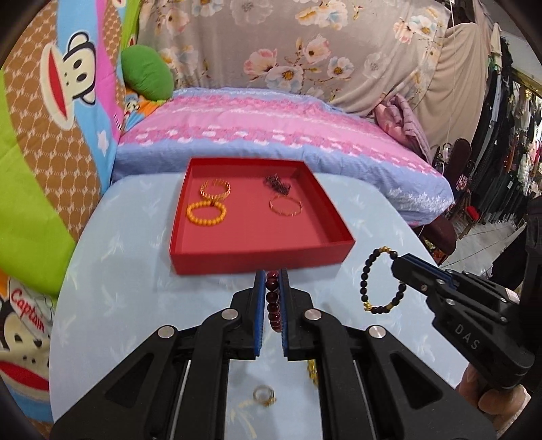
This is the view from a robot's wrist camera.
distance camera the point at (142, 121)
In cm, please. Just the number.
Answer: 54.5
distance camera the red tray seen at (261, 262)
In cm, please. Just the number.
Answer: 25.4
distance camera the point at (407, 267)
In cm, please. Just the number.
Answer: 14.1
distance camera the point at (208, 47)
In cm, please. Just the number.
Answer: 78.4
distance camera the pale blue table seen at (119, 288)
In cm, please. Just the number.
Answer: 21.0
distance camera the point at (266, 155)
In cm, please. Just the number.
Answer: 49.1
